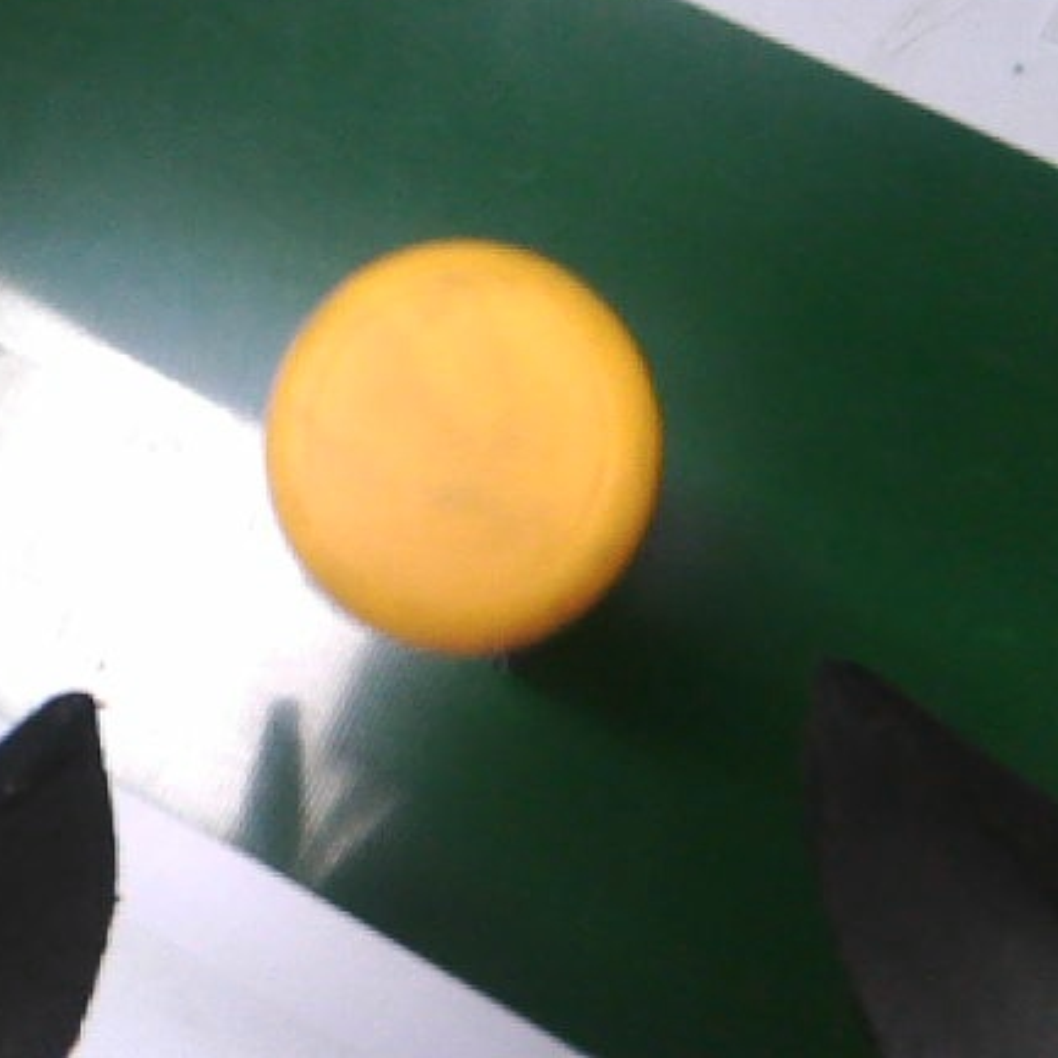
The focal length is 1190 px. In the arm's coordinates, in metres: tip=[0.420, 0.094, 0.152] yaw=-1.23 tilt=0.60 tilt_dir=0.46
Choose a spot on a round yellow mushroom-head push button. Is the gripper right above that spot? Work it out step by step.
Round yellow mushroom-head push button: at (465, 436)
Spot straight below the gripper: (501, 756)
Gap right in the picture ~ 0.002 m
Gap up in the picture ~ 0.028 m
Picture right, in the arm's axes = (cos(yaw), sin(yaw)) = (cos(-1.23), sin(-1.23)) = (0.334, -0.942)
Picture up, in the arm's axes = (-sin(yaw), cos(yaw)) = (0.942, 0.334)
Move = gap right * picture right + gap up * picture up = 0.002 * (0.334, -0.942) + 0.028 * (0.942, 0.334) = (0.027, 0.007) m
New position = tip + move = (0.420, 0.094) + (0.027, 0.007) = (0.447, 0.101) m
Length of the move = sqrt(0.027**2 + 0.007**2) = 0.028 m
Lined up (within 0.02 m)? 0.028 >= 0.02, so no
